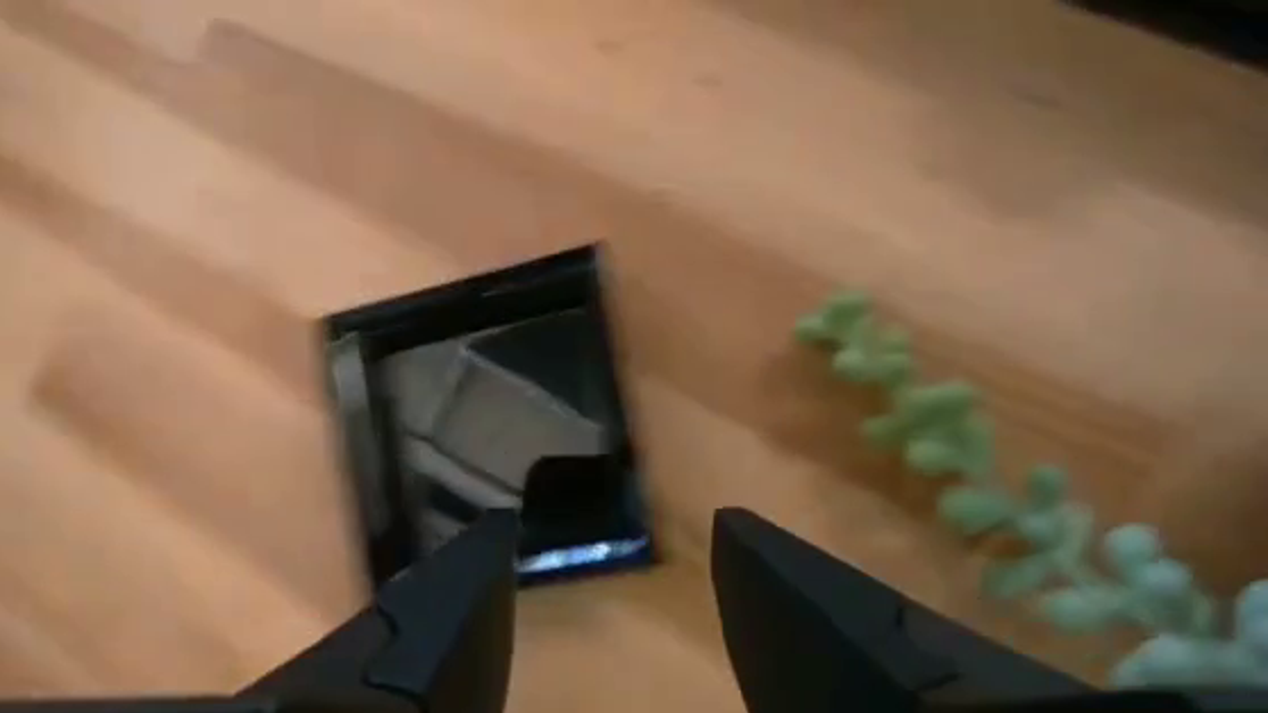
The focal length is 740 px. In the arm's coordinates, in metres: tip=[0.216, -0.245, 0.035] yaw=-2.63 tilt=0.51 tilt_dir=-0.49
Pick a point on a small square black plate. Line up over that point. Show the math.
Small square black plate: at (485, 421)
Spot straight below the gripper: (662, 513)
Error right in the picture ≈ -0.036 m
Error up in the picture ≈ 0.019 m
Picture right, in the arm's axes = (cos(yaw), sin(yaw)) = (cos(-2.63), sin(-2.63)) = (-0.872, -0.490)
Picture up, in the arm's axes = (-sin(yaw), cos(yaw)) = (0.490, -0.872)
Move = error right × picture right + error up × picture up = -0.036 × (-0.872, -0.490) + 0.019 × (0.490, -0.872) = (0.041, 0.001) m
Target = tip + move = (0.216, -0.245) + (0.041, 0.001) = (0.257, -0.244) m
Distance to move = √(0.041² + 0.001²) = 0.041 m
Already lined up (within 0.02 m)? 0.041 ≥ 0.02, so no
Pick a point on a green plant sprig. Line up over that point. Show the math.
Green plant sprig: at (996, 491)
Spot straight below the gripper: (662, 513)
Error right in the picture ≈ 0.062 m
Error up in the picture ≈ 0.005 m
Picture right, in the arm's axes = (cos(yaw), sin(yaw)) = (cos(-2.63), sin(-2.63)) = (-0.872, -0.490)
Picture up, in the arm's axes = (-sin(yaw), cos(yaw)) = (0.490, -0.872)
Move = error right × picture right + error up × picture up = 0.062 × (-0.872, -0.490) + 0.005 × (0.490, -0.872) = (-0.052, -0.035) m
Target = tip + move = (0.216, -0.245) + (-0.052, -0.035) = (0.164, -0.280) m
Distance to move = √((-0.052)² + (-0.035)²) = 0.063 m
Already lined up (within 0.02 m)? 0.063 ≥ 0.02, so no
